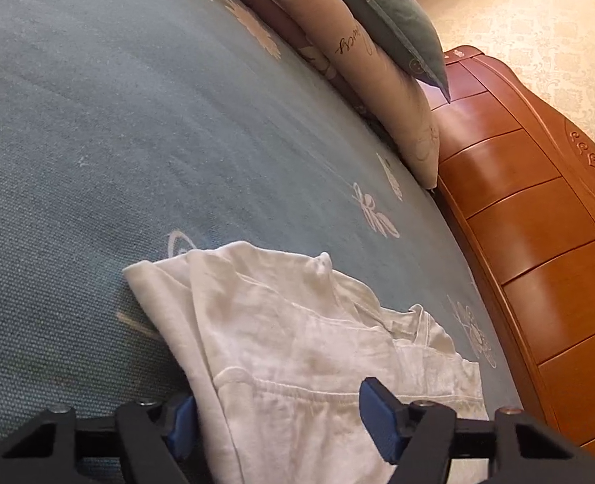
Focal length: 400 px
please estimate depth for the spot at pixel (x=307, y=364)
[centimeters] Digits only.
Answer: 19.6
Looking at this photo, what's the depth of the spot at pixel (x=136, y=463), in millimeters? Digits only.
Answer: 64
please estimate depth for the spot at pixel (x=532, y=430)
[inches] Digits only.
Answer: 2.9
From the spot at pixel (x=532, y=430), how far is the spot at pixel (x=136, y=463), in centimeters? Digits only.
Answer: 8.8
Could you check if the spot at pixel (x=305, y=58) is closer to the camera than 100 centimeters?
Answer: yes
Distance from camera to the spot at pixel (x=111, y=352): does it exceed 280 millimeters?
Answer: no
